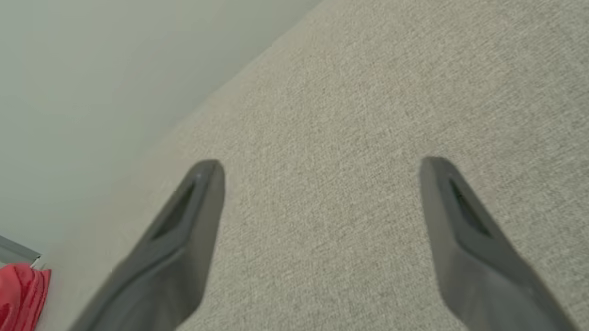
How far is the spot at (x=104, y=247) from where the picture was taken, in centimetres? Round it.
48
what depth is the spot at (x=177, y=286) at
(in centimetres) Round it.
8
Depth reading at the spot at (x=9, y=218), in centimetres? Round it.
110
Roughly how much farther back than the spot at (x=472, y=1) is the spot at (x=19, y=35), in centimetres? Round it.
53
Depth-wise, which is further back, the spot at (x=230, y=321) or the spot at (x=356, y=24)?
spot at (x=356, y=24)
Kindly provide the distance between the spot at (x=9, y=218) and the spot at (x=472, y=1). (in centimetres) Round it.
113
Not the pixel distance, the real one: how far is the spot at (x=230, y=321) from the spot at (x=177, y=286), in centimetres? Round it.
21
